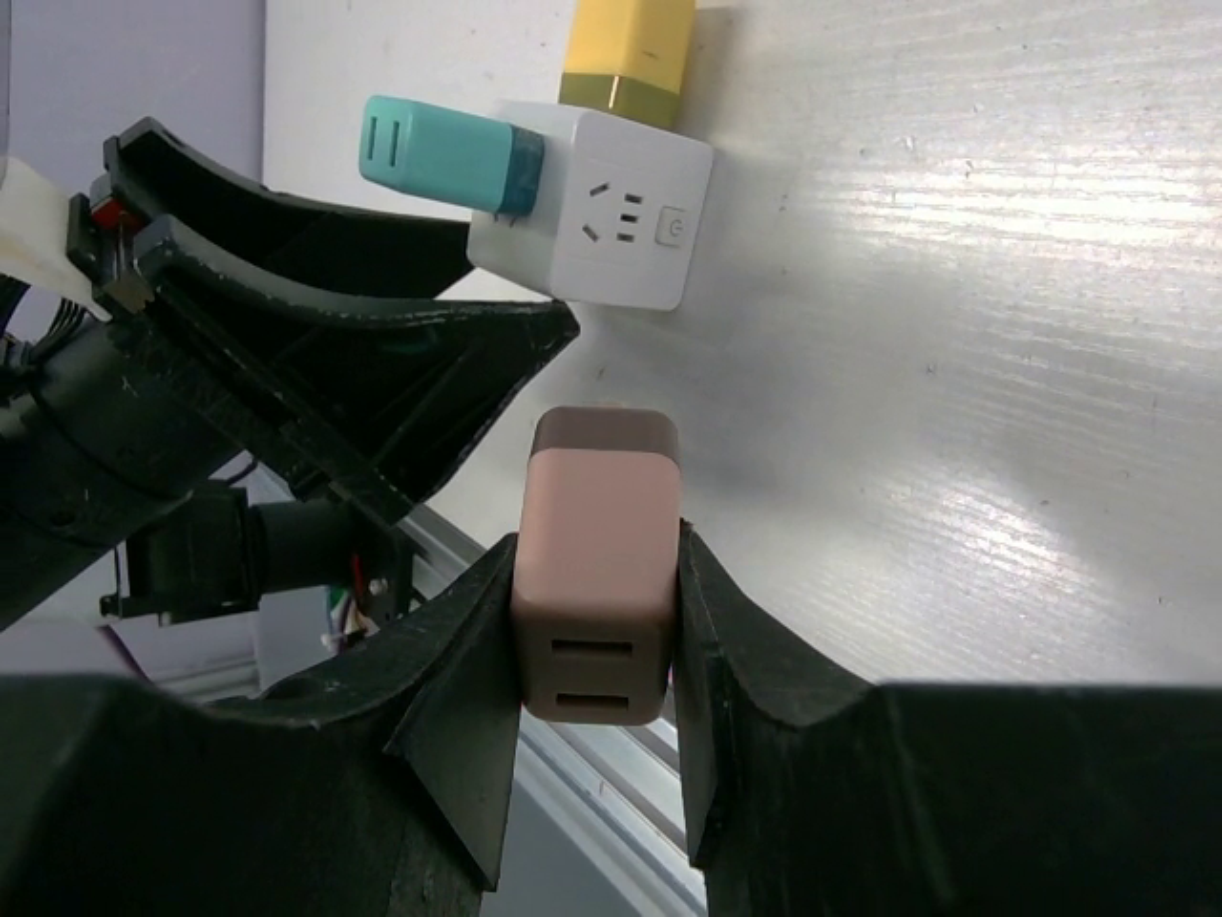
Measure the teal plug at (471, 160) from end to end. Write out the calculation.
Actual size ≈ 5.5 cm
Endpoints: (361, 136), (540, 176)
Apparent size = √((540 - 361)² + (176 - 136)²) = 183 px
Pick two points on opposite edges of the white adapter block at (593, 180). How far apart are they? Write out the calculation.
Actual size ≈ 5.7 cm
Endpoints: (570, 301), (607, 115)
Apparent size = √((607 - 570)² + (301 - 115)²) = 190 px
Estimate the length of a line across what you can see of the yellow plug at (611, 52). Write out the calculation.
Actual size ≈ 4.1 cm
Endpoints: (569, 45), (684, 65)
Apparent size = √((684 - 569)² + (65 - 45)²) = 117 px
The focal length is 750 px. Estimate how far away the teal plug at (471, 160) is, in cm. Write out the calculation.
Distance from the camera = focal length × actual size / apparent size = 750 × 5.5 / 183 = 22.5 cm
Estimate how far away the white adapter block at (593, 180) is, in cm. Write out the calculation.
Distance from the camera = focal length × actual size / apparent size = 750 × 5.7 / 190 = 22.5 cm
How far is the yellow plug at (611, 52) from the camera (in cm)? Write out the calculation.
Distance from the camera = focal length × actual size / apparent size = 750 × 4.1 / 117 = 26.3 cm
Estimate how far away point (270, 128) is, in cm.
67.2
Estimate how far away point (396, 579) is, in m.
0.474
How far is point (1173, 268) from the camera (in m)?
0.157
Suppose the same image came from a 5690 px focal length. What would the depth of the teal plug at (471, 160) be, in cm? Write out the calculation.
Distance from the camera = focal length × actual size / apparent size = 5690 × 5.5 / 183 = 171.0 cm
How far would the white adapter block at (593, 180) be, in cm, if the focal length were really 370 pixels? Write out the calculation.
Distance from the camera = focal length × actual size / apparent size = 370 × 5.7 / 190 = 11.1 cm
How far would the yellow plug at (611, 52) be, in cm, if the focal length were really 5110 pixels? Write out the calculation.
Distance from the camera = focal length × actual size / apparent size = 5110 × 4.1 / 117 = 179.1 cm
